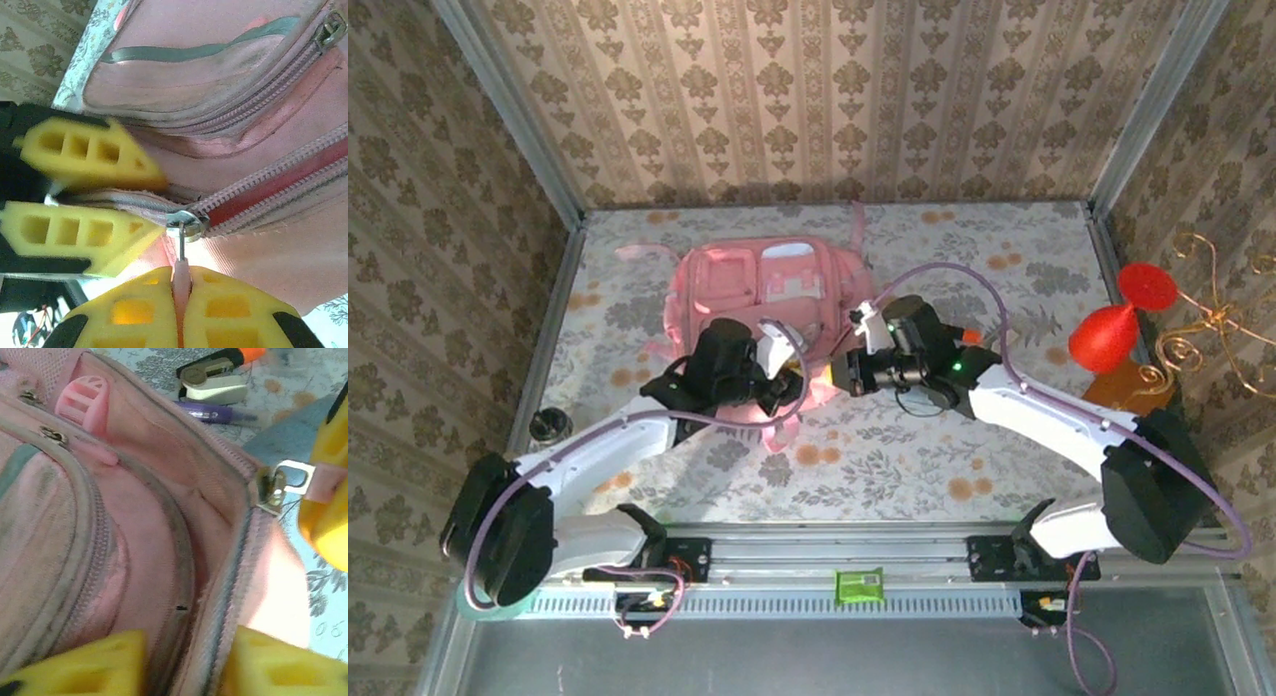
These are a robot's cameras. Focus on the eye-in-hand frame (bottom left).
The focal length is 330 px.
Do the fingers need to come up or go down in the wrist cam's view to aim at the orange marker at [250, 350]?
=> up
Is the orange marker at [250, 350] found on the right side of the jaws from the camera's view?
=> yep
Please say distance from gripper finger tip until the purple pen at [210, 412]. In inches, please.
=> approx. 10.3in
